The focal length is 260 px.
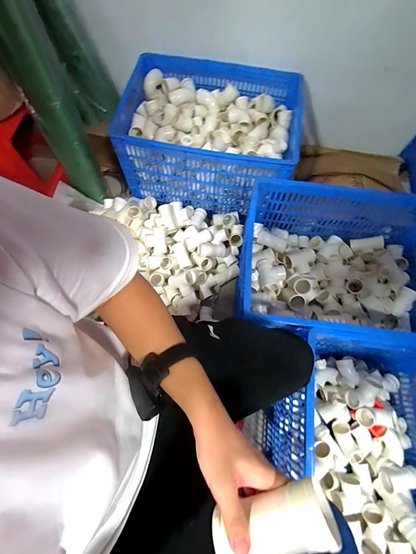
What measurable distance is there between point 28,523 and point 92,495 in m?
0.067

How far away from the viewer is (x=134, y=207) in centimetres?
108.7

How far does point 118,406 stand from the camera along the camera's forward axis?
32.0 cm

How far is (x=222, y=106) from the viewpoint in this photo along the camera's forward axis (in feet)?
3.468

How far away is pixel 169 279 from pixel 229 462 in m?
0.817

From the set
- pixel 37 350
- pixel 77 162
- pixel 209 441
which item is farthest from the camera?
pixel 77 162

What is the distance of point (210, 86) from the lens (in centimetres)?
108.4

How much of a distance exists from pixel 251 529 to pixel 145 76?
4.203 ft

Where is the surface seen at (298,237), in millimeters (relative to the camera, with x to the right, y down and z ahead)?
(370, -163, 1073)

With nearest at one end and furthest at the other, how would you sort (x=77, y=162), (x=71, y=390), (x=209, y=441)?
(x=71, y=390)
(x=209, y=441)
(x=77, y=162)

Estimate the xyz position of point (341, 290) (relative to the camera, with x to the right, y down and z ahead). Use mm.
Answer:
(521, 54, 1020)

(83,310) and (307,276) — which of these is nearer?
(83,310)

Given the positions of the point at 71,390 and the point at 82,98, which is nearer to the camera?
the point at 71,390

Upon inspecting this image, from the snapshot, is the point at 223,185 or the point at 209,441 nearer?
the point at 209,441

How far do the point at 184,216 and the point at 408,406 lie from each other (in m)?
1.055

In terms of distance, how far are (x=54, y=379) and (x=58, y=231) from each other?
11.8 centimetres

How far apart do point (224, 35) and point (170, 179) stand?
646 millimetres

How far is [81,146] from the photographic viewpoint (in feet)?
3.603

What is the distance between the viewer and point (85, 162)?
117.6 centimetres

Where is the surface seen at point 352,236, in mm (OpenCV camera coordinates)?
(569, -158, 1031)

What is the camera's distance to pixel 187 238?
108.5 centimetres

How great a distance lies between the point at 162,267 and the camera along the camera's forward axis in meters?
1.040

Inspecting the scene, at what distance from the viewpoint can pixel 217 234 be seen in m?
1.118
